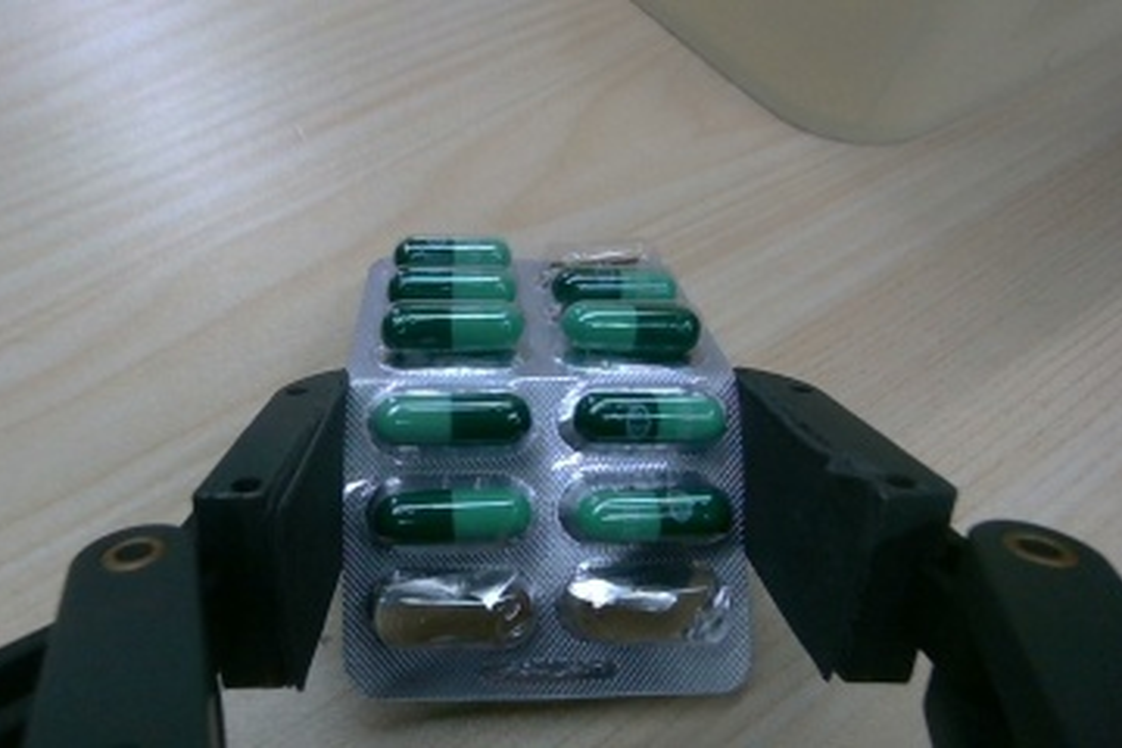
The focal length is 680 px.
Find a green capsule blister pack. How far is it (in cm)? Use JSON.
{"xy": [543, 584], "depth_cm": 8.5}
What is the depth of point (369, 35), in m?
0.18
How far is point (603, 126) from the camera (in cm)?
16.4
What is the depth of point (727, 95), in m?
0.17
